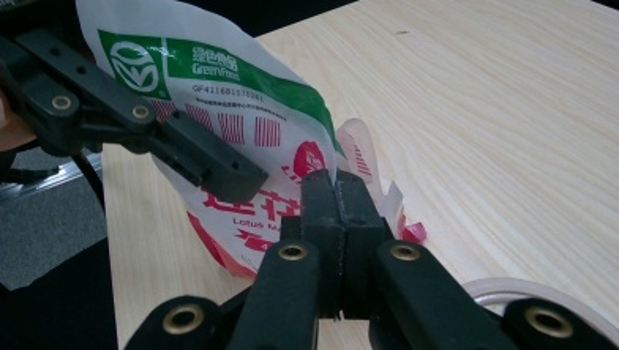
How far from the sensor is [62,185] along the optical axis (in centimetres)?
116.8

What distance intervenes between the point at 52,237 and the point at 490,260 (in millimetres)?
1225

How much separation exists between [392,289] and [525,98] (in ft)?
1.125

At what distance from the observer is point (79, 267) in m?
0.351

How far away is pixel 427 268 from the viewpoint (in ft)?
0.217

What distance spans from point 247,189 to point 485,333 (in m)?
0.082

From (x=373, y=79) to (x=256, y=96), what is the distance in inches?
11.14

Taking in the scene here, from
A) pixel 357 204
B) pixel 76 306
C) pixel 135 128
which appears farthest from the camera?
pixel 76 306

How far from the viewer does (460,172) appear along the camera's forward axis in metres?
0.285

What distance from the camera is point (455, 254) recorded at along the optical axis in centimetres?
24.2

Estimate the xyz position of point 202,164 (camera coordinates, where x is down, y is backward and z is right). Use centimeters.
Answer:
(-0.4, -12.6, -3.9)

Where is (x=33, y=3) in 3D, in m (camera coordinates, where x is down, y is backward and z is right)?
(-0.057, -0.111, -0.092)

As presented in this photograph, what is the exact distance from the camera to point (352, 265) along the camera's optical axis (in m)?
0.078

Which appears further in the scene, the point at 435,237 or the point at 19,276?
the point at 19,276

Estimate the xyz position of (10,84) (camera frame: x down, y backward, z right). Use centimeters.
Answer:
(-2.8, -10.4, -9.3)

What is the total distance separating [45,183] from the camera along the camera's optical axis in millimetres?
1180

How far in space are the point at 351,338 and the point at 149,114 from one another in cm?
17.8

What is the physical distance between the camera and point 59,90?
107 mm

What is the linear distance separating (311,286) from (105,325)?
1.092 feet

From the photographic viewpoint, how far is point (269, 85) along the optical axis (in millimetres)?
101

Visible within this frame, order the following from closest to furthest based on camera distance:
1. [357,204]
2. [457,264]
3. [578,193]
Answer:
[357,204]
[457,264]
[578,193]

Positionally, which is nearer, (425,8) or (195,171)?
(195,171)

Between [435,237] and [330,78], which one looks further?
[330,78]
